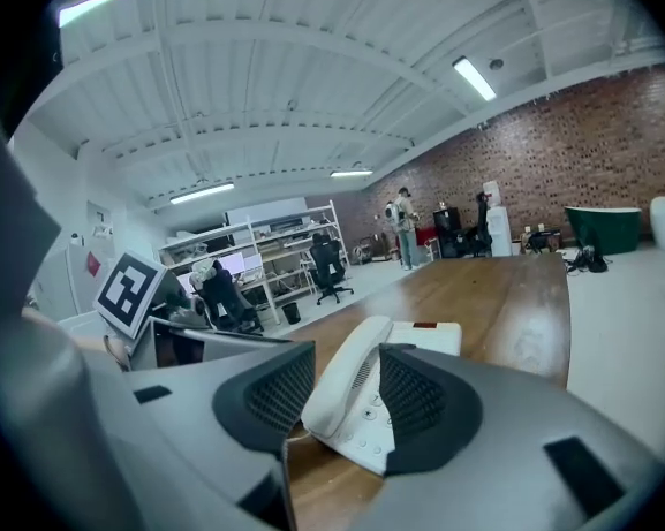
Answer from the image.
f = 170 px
Find the depth of pixel (x=378, y=113). A rough figure will do.
Along the camera's viewing axis, pixel (x=378, y=113) is 7 ft out.
Find the depth of pixel (x=480, y=124). A rough figure will do.
Along the camera's viewing axis, pixel (x=480, y=124) is 6 ft out.
Find the depth of pixel (x=317, y=154). A rough figure will do.
Along the camera's viewing axis, pixel (x=317, y=154) is 11 ft out.
Find the depth of pixel (x=310, y=313). A rough figure will do.
Along the camera's viewing axis, pixel (x=310, y=313) is 9 ft out.
